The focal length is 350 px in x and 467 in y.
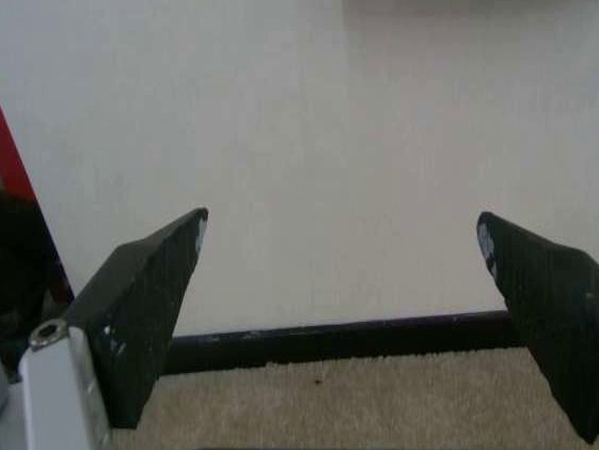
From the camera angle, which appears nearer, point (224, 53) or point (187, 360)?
point (224, 53)

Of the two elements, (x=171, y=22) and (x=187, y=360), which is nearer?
(x=171, y=22)

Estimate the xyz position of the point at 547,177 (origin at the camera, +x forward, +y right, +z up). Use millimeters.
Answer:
(410, 307, 44)

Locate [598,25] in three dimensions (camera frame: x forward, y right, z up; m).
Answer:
(0.342, 0.311, 0.156)

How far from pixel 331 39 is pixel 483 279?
32.5cm

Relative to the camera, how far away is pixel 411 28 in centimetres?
34.9

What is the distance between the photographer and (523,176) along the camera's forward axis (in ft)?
1.345

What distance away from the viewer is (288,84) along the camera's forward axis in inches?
14.78

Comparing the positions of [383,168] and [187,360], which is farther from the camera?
[187,360]

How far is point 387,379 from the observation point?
1.631ft

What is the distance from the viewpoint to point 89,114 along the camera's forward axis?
1.294 feet

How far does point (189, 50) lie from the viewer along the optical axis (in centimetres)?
36.4

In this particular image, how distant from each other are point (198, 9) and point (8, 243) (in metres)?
0.393

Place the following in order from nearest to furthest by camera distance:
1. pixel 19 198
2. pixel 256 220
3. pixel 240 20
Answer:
pixel 240 20 < pixel 256 220 < pixel 19 198

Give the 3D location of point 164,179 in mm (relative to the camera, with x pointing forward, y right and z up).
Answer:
(424, -162, 42)

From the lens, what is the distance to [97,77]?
0.378 m

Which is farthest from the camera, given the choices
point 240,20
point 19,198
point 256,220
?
point 19,198

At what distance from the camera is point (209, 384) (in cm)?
52.2

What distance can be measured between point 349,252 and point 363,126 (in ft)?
0.432

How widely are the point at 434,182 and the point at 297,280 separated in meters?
0.204

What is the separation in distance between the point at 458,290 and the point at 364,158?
210 mm

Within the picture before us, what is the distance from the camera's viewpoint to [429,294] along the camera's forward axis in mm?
485

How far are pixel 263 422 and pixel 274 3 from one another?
0.391 meters
